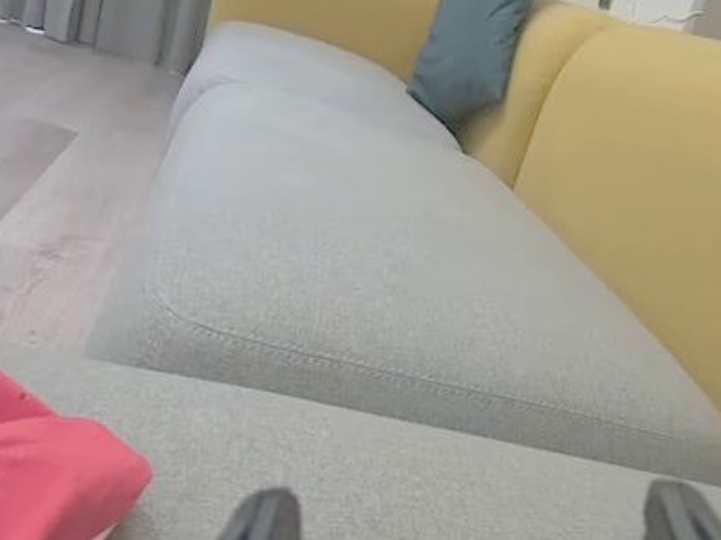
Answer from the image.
How far away from the viewer does point x=421, y=186 sit? Report lengths in m. Format: JSON
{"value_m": 1.18}
How far away from the viewer does point x=539, y=204 sit? Report lengths in m. Format: JSON
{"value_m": 1.57}
How far away from the viewer does point x=40, y=154 sit? Report lengths in m. Format: JSON
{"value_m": 2.14}
How far away from the viewer does point x=40, y=195 sit? Report lengths in m. Format: JSON
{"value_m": 1.88}
How far away from the viewer does point x=589, y=434 sit? Report lengths in m. Format: JSON
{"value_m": 0.70}
How far away from the viewer does point x=152, y=112 sit? Report lengths in m. Format: JSON
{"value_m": 2.91}
Work out how far point x=71, y=123 is from the camera's viewpoint. Report lengths in m. Format: JSON
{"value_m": 2.48}
